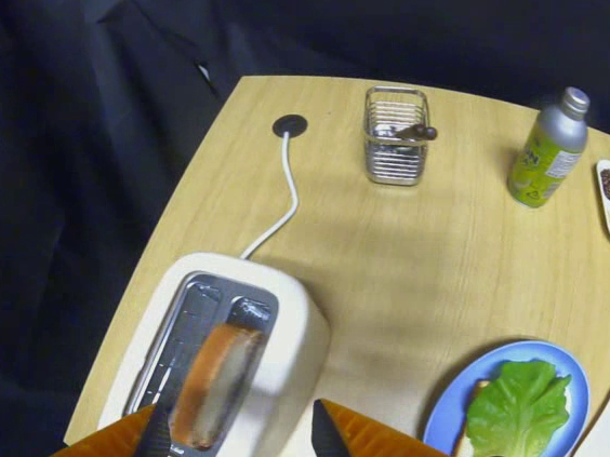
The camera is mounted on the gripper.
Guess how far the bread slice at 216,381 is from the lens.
17.7 centimeters

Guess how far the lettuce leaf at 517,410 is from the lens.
26.8 centimeters

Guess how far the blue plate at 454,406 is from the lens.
30.3 centimeters

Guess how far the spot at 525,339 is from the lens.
33.4 centimeters

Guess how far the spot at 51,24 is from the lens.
48.4 centimeters

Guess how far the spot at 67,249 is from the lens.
63.4 centimeters

